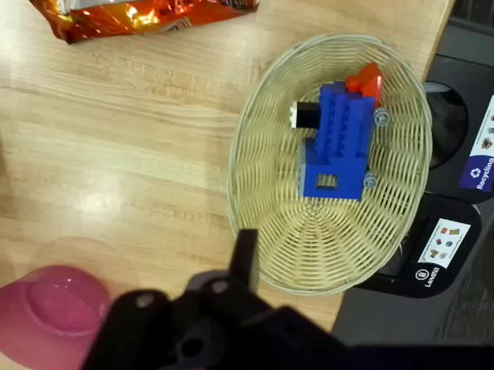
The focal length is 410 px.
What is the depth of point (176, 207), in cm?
40.9
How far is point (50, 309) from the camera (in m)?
0.456
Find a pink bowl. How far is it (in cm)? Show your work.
Position in the image: (50, 329)
Edge pixels: (18, 364), (65, 266)
Apparent size = sqrt((65 - 18)^2 + (364 - 266)^2) = 109 px
True size ≈ 11.3 cm
Depth = focal length * true size / apparent size = 410 * 11.3 / 109 = 42.5 cm
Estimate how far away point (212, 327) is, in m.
0.108
